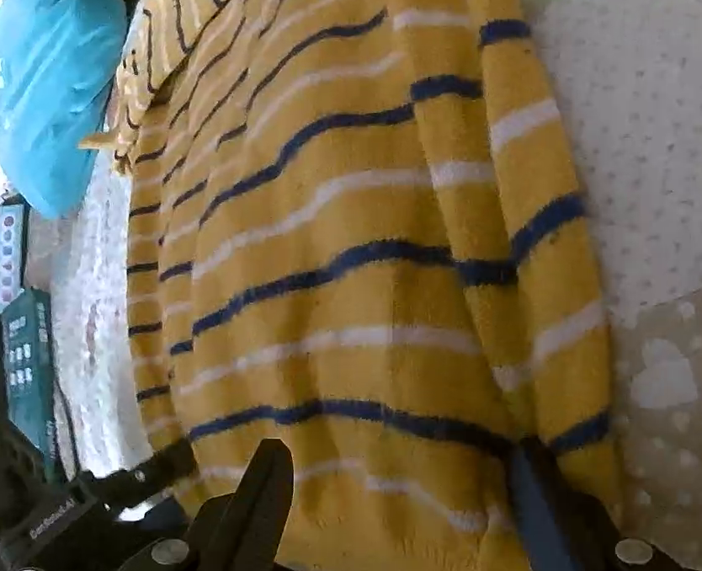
| the point at (689, 435) z distance from camera | 8.2 centimeters. |
| measured depth of the point at (272, 43) | 19.2 centimeters. |
| distance the point at (272, 43) to the point at (689, 121) | 16.1 centimeters. |
| distance from camera to the point at (689, 121) | 8.3 centimeters. |
